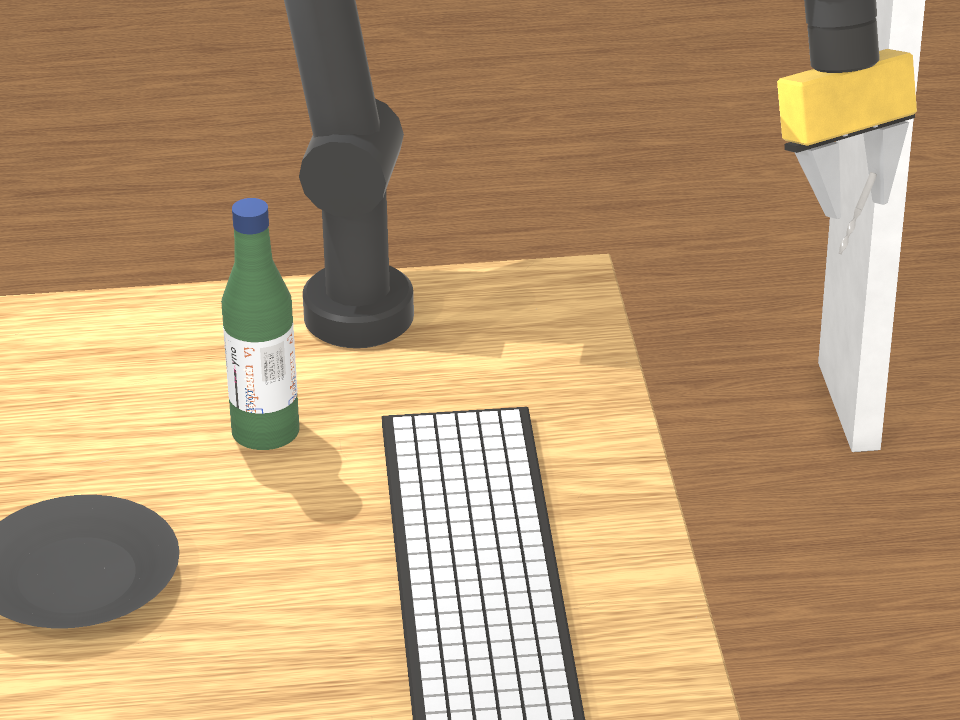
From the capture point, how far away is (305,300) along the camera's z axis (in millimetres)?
2428

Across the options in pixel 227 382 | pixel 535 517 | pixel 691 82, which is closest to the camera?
pixel 535 517

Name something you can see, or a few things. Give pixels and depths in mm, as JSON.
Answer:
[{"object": "bottle", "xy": [259, 337], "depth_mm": 2226}, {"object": "plate", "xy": [82, 560], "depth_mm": 2169}]

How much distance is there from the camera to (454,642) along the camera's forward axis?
2.063 m

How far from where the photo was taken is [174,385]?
2375 mm

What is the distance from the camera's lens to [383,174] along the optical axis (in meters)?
2.311

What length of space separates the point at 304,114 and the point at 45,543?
8.121ft

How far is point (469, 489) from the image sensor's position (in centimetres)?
222.1

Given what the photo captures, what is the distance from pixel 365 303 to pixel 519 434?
22.4 cm

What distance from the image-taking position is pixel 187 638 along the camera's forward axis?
209.5 centimetres

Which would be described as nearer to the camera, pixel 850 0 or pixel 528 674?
pixel 528 674

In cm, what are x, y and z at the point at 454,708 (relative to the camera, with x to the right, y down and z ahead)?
(-1.9, 26.5, 200.1)

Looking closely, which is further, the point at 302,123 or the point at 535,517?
the point at 302,123

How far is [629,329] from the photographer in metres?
2.441

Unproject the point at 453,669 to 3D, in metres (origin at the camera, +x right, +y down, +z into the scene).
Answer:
(-0.021, 0.240, 2.037)

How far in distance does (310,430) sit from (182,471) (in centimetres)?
12.2

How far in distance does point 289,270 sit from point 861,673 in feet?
4.087

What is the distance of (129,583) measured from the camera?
7.036 feet
